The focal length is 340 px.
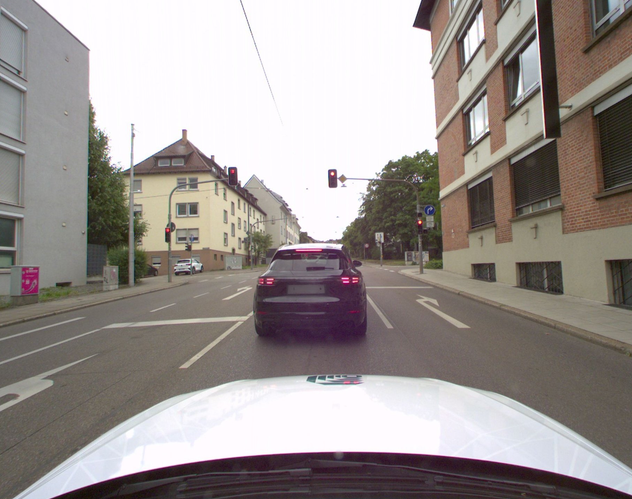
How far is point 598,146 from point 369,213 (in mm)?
38618

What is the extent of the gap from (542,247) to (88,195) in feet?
71.8

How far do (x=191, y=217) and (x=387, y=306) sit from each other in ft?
110

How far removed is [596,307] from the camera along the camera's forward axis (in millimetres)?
7297

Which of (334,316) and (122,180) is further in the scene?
(122,180)

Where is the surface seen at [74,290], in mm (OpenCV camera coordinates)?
(-10756, 1834, 15608)

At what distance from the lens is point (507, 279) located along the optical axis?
1220 centimetres

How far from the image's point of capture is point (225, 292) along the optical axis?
530 inches

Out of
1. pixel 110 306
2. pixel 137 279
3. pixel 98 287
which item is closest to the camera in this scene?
pixel 110 306

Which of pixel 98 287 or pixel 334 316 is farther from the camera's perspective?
pixel 98 287

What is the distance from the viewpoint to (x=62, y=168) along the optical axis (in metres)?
17.0

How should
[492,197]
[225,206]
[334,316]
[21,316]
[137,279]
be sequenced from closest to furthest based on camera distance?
[334,316] < [21,316] < [492,197] < [137,279] < [225,206]

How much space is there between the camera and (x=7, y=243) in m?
14.3

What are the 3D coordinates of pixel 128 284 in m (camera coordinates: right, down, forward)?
(-9.72, 1.81, 18.06)

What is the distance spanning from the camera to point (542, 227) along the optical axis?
33.0ft

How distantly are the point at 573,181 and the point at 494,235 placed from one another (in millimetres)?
4649

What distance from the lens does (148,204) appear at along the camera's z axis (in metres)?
38.6

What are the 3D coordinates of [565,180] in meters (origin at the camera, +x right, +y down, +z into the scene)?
(6.87, -1.88, 9.02)

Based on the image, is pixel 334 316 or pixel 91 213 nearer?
pixel 334 316

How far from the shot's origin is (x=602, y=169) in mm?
7932

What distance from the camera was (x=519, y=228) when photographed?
11.3m

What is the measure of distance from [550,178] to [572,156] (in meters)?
1.19

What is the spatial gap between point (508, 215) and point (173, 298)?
41.5 ft
